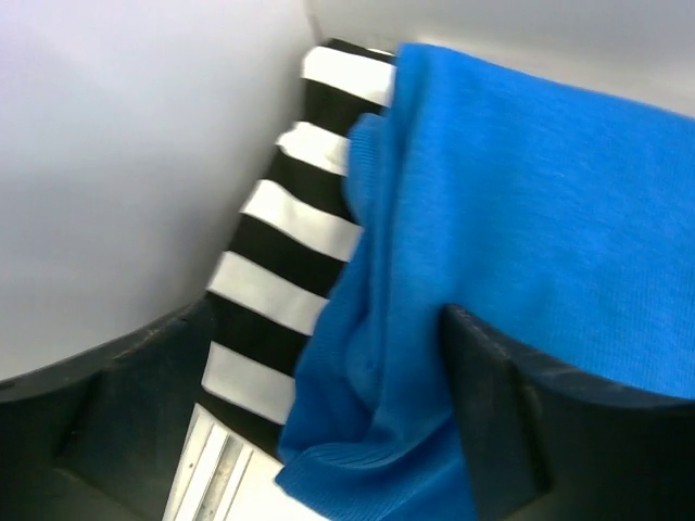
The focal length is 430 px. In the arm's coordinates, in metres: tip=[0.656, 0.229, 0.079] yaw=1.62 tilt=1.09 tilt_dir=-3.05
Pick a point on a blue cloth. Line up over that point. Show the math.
Blue cloth: pixel (517, 198)
Spot straight below the gripper: (325, 313)
Offset right in the image ≈ 0.068 m
Offset up in the image ≈ 0.039 m
Image right, in the arm's axes = (cos(yaw), sin(yaw)) = (cos(1.62), sin(1.62)) = (-0.049, 0.999)
Image up, in the arm's axes = (-sin(yaw), cos(yaw)) = (-0.999, -0.049)
Move = offset right * image right + offset up * image up = 0.068 * (-0.049, 0.999) + 0.039 * (-0.999, -0.049) = (-0.042, 0.066) m
Goal = tip + move = (0.656, 0.229) + (-0.042, 0.066) = (0.614, 0.295) m
Length of the move = sqrt((-0.042)^2 + 0.066^2) = 0.078 m
Lined up before the move (within 0.02 m)? 0.078 >= 0.02, so no
